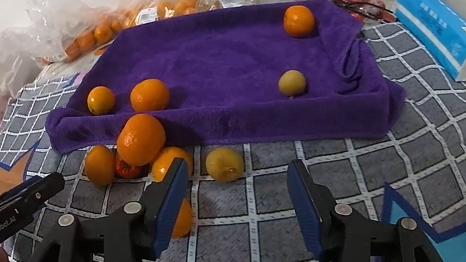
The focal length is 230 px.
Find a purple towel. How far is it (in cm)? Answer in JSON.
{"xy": [220, 63], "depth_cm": 27.6}
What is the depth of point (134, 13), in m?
0.396
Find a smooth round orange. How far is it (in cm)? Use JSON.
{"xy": [141, 139], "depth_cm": 15.5}
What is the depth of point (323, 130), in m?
0.175
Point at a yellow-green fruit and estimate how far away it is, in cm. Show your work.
Position in the image: (225, 165)
Opposite edges: (205, 164), (243, 164)
Apparent size = 243 - 205 = 38 px
Real size ≈ 2.7 cm
Depth = focal length × real size / apparent size = 230 × 2.7 / 38 = 16.3 cm
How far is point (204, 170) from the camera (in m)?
0.180
